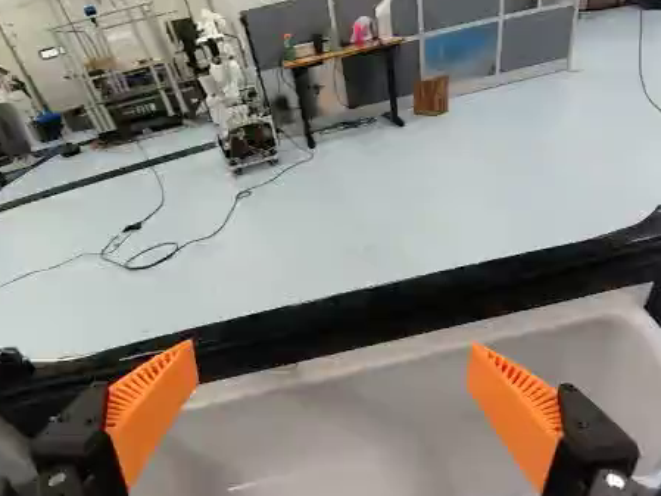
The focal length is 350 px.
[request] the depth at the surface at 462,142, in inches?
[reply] about 111.7 inches
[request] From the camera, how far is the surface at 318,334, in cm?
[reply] about 21.6 centimetres
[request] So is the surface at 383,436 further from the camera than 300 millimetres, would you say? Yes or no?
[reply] no
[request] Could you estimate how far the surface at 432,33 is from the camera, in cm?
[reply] about 364.2 centimetres
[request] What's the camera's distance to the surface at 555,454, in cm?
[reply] about 10.8 centimetres
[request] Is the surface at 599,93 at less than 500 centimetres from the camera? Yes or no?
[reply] yes
